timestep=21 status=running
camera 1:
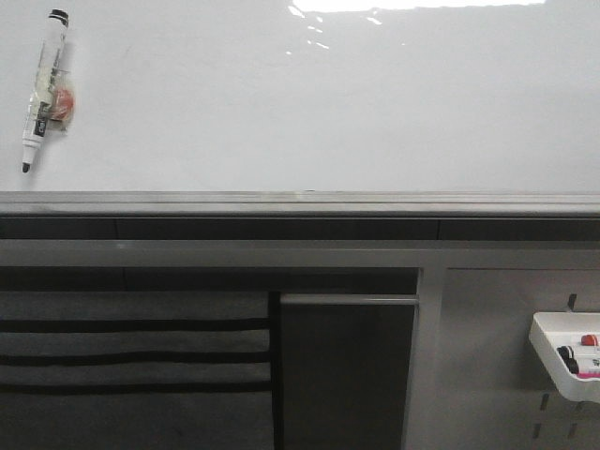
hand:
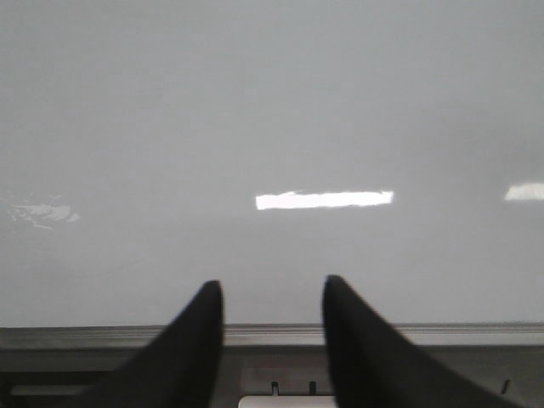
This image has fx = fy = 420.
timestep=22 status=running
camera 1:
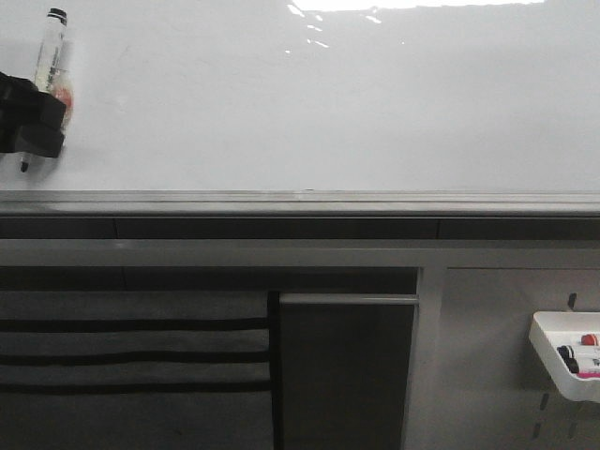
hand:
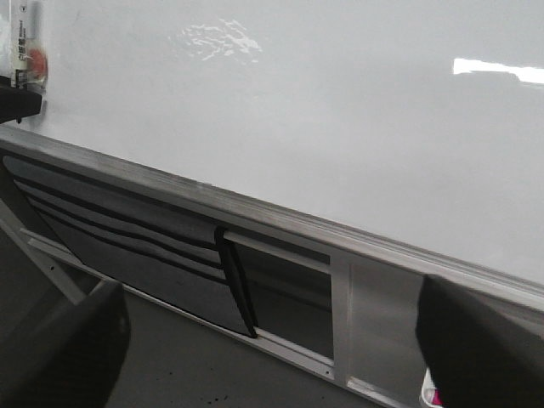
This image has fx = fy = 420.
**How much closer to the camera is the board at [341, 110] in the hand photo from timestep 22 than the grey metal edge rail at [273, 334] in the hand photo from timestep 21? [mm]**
55

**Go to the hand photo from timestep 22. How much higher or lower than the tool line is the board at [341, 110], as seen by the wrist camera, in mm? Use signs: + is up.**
23

